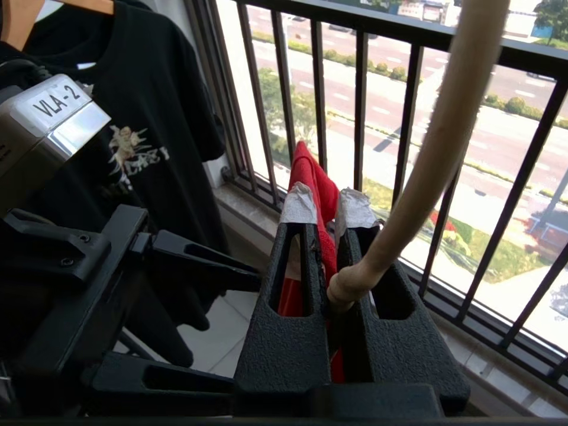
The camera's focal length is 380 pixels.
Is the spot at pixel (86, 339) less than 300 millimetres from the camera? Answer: Yes
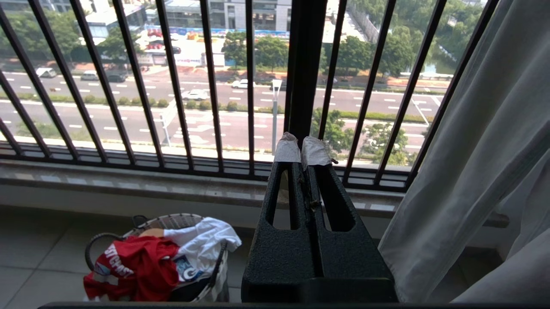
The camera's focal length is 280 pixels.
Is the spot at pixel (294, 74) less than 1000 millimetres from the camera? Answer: Yes
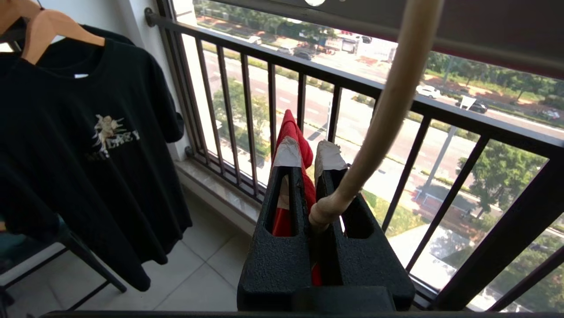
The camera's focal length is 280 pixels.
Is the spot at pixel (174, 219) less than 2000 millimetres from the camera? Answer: Yes
